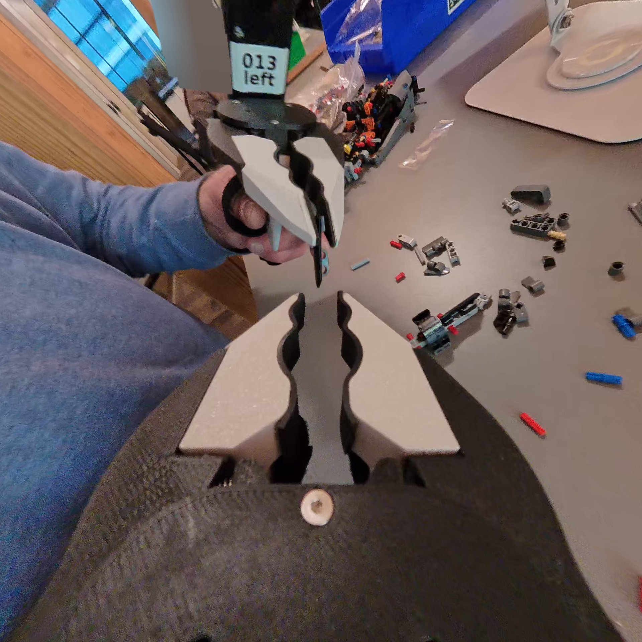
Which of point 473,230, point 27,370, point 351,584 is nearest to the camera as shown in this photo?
point 351,584

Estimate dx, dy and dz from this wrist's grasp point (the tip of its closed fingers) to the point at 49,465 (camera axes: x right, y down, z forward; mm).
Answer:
(-159, 99, 5)

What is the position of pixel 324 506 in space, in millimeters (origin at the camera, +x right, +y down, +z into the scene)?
(1, 36, 52)

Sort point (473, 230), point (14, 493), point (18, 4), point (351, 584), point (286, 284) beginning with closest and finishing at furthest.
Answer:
point (351, 584), point (14, 493), point (473, 230), point (286, 284), point (18, 4)

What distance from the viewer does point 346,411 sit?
79 mm

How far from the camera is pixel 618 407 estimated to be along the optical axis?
168 mm

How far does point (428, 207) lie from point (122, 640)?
36.4cm

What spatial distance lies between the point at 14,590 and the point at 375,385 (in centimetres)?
21.3

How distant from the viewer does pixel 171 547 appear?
4.4 centimetres

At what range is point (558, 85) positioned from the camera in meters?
0.290

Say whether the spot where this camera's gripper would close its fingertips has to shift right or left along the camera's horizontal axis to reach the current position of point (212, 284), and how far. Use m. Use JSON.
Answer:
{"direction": "left", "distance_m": 0.351}

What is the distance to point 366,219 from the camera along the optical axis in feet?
1.177

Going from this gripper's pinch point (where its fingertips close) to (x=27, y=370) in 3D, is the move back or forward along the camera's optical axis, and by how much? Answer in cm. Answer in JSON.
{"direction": "forward", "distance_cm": 1.9}

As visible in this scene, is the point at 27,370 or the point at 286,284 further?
the point at 286,284

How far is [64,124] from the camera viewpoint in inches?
20.18

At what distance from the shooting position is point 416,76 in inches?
17.83

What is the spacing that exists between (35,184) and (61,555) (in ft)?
1.138

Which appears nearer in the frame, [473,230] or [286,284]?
[473,230]

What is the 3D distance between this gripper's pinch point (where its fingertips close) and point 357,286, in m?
0.171

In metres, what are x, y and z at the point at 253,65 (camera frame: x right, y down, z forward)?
(-0.048, -0.181, 0.191)

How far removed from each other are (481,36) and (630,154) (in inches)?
13.58

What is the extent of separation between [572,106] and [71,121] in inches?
31.08

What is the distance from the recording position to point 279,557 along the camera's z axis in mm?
43

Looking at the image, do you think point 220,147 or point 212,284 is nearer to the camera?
point 220,147

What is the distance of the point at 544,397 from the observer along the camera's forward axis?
7.39 inches

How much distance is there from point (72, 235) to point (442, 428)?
415mm

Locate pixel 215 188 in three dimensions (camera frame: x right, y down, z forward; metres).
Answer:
(-0.096, -0.120, 0.245)
